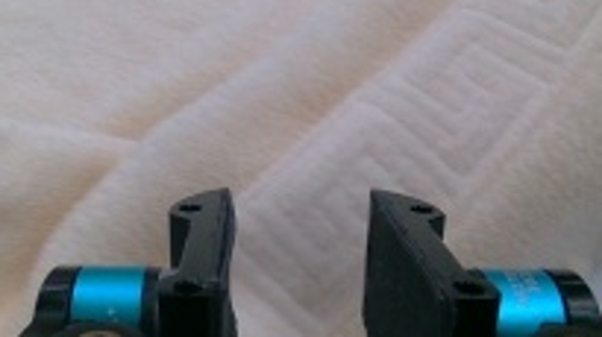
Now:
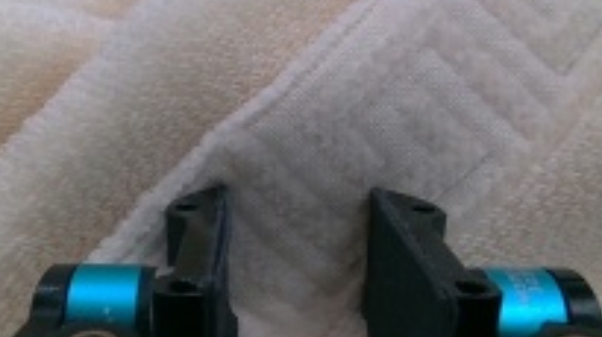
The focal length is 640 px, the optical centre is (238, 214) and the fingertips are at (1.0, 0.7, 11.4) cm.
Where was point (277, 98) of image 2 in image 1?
[261, 186]
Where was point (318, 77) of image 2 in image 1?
[288, 173]
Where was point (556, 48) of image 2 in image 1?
[458, 157]
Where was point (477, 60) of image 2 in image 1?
[401, 163]
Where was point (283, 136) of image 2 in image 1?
[267, 212]
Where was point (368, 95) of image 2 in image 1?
[325, 185]
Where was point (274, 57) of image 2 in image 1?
[256, 159]
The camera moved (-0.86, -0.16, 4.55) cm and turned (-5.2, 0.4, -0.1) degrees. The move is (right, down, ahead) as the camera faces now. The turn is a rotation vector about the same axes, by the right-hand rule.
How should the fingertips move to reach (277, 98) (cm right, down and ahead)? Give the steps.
Same point in image 1: (261, 186)
Lens distortion: small
With the camera's turn undone = (261, 186) rotated by (5.2, -0.4, 0.1) degrees = (257, 127)
Disparity in y = 127 - 98 = 29 px
Pixels from centre = 127 - 214 = -87 px
Depth = (focal length · move down - pixels from centre · move ahead) / disparity = (640 · (-0.16) - (-87) · 4.55) / 29 = (-102.4 - (-395.85)) / 29 = 293.45 / 29 = 10.1 cm
Right of the camera = (x - centre x) · depth / focal length = (277 - 238) · 10.1 / 640 = 0.6 cm
Down from the camera = (y - centre y) · depth / focal length = (98 - 214) · 10.1 / 640 = -1.8 cm
Offset = (right, down, depth) - fingertips = (0.6, -1.8, 10.1) - (1.0, 0.7, 11.4) = (-0.4, -2.5, -1.3) cm
Between the fingers? no
